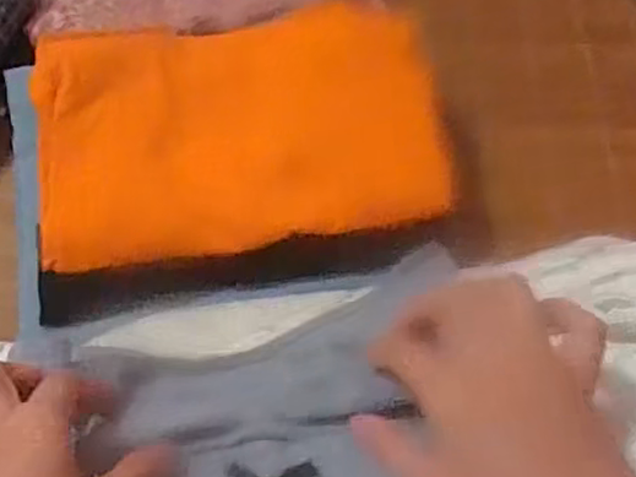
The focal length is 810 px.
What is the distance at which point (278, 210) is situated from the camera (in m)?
0.573

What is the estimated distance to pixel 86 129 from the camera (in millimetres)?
561

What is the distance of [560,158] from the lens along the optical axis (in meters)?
0.705

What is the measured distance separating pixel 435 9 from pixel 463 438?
1.742 feet

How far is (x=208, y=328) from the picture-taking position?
0.542 metres

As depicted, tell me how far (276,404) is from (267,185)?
192mm

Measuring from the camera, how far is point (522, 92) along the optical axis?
723mm

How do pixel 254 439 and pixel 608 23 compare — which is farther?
pixel 608 23

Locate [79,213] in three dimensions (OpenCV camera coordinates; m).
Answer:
(-0.169, -0.017, 0.559)

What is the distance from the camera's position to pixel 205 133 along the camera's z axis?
0.576 metres

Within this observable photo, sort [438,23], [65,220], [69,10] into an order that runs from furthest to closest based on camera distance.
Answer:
[438,23] > [69,10] > [65,220]

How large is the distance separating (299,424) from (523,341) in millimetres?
129

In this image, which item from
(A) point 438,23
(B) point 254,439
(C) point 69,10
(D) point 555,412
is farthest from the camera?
(A) point 438,23

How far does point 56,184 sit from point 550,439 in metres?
0.379

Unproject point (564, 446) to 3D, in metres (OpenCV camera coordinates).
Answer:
(0.093, 0.079, 0.320)

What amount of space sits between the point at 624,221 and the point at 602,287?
0.264 m

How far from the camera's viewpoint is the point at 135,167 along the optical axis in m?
0.569

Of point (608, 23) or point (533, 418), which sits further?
point (608, 23)

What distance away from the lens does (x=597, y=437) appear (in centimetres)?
32.3

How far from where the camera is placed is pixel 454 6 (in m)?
0.775

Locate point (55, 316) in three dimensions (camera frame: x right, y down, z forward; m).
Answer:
(-0.187, 0.056, 0.562)

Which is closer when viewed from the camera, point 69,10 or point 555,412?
point 555,412

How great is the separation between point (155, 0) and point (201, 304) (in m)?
0.283
